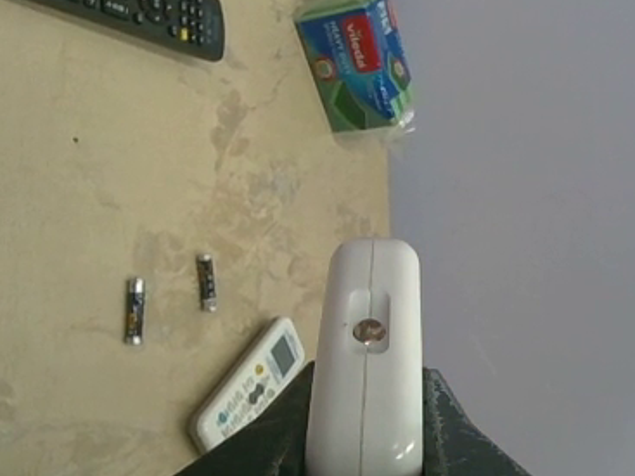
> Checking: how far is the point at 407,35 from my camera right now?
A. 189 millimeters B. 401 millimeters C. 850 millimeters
C. 850 millimeters
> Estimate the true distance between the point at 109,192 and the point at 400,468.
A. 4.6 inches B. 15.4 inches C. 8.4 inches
B. 15.4 inches
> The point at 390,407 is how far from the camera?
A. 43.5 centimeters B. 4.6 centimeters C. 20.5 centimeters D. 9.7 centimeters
D. 9.7 centimeters
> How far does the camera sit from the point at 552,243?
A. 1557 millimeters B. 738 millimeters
B. 738 millimeters
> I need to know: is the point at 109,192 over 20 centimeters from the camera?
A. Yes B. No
A. Yes
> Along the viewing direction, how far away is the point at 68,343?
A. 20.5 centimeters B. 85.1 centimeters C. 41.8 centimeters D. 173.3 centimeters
C. 41.8 centimeters
